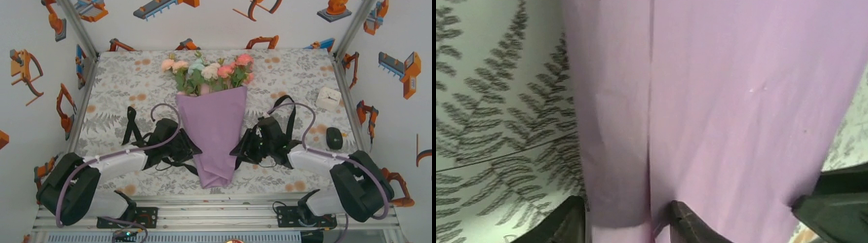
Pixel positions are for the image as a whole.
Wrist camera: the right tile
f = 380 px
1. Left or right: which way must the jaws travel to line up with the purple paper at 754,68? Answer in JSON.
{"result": "right"}
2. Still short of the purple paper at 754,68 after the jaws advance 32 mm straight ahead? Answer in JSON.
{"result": true}
